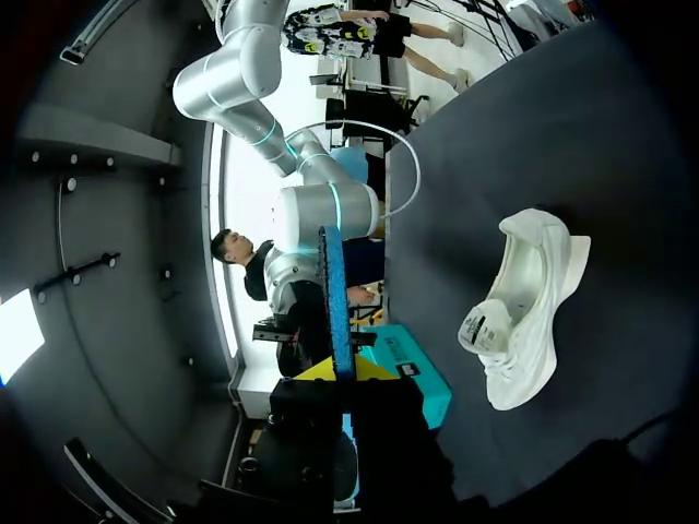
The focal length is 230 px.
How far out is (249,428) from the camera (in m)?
3.042

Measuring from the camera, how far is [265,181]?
2863mm

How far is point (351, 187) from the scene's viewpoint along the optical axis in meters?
0.372

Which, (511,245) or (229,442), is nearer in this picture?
(511,245)

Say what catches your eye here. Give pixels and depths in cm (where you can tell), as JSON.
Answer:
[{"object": "shoe", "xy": [524, 306], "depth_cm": 21.4}, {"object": "insole", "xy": [334, 295]}]

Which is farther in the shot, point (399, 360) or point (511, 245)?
point (399, 360)

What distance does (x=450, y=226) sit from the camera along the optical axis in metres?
0.491

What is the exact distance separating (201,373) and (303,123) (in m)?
4.173

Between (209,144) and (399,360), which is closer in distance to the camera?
(399,360)

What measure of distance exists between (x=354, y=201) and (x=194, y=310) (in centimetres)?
337.0

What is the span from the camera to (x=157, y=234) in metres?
2.256

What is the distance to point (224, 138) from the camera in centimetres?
261.0

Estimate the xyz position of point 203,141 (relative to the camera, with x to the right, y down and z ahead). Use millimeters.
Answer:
(-1926, -1690, 2305)

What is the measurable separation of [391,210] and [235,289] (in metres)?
3.052

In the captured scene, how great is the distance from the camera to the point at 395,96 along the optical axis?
2291 mm

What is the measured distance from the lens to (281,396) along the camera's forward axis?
71 millimetres

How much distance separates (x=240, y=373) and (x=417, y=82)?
4.871m

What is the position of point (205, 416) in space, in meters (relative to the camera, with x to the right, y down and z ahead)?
(-2.238, 2.354, 2.563)
